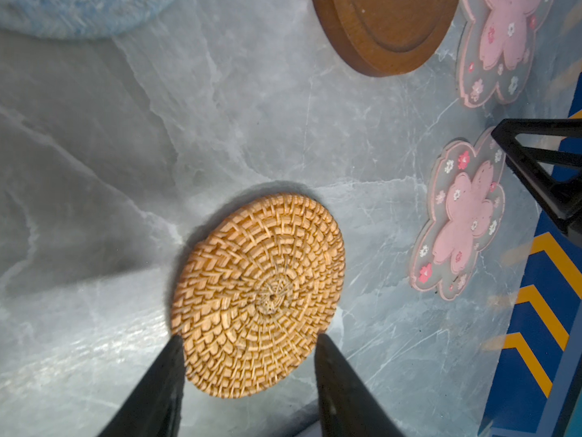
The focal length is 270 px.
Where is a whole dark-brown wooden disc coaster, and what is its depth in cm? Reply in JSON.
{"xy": [385, 1], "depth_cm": 13.4}
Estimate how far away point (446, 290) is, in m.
0.26
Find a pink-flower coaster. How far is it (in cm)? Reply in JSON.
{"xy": [466, 196], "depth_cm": 24.0}
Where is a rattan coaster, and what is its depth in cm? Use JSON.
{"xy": [258, 289], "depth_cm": 13.9}
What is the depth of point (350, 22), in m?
0.12
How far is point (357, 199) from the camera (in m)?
0.17
